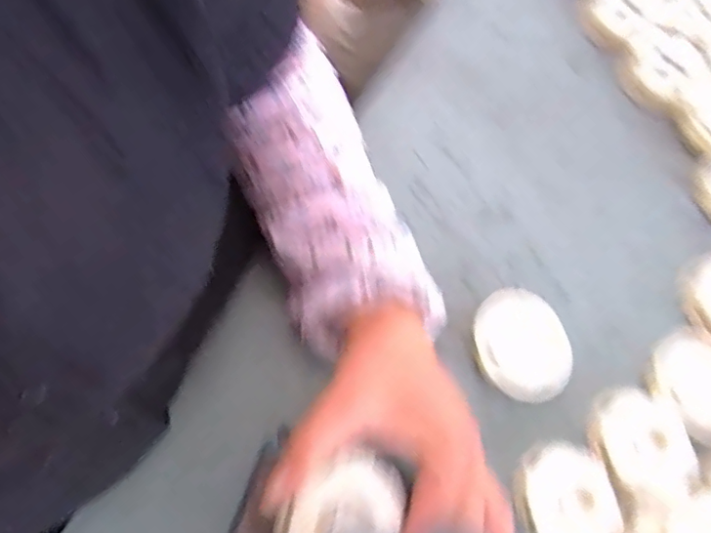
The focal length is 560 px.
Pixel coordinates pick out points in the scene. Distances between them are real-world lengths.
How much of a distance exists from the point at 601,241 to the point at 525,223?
5.8cm

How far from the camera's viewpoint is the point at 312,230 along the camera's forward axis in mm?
341

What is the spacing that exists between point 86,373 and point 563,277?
33.3 centimetres

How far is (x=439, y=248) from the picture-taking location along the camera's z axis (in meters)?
0.430

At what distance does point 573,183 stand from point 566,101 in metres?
0.075

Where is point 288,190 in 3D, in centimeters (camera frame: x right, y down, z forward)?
(-4.2, -4.8, 35.0)

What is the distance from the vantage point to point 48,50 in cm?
19.4

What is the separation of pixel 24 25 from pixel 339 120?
8.08 inches

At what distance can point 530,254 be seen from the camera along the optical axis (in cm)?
42.9

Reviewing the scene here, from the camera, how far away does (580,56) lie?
489 millimetres

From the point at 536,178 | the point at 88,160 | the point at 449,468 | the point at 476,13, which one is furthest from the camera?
the point at 476,13

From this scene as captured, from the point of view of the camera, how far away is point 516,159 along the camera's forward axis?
0.450 m

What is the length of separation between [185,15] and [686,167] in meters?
0.418

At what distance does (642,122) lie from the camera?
0.472 meters

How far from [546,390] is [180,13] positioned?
315mm

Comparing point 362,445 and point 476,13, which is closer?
point 362,445

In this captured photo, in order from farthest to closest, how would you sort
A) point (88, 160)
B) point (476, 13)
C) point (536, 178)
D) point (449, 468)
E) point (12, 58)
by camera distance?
point (476, 13) → point (536, 178) → point (449, 468) → point (88, 160) → point (12, 58)

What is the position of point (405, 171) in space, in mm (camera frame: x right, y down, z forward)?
(40, -76, 446)

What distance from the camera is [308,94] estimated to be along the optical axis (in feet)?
1.159

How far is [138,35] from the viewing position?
0.695ft

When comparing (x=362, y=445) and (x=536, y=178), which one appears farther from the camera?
(x=536, y=178)

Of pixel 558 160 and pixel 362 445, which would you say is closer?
pixel 362 445

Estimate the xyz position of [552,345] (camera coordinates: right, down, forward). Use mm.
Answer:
(137, 55, 389)
